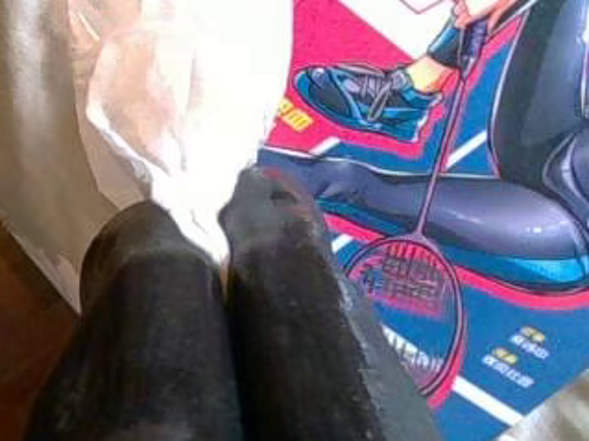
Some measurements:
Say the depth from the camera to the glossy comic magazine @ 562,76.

About 0.23 m.

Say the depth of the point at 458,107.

About 0.23 m.

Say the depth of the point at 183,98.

About 0.09 m.

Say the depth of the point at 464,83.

About 0.23 m.

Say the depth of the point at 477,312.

About 0.22 m.

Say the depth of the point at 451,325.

About 0.22 m.

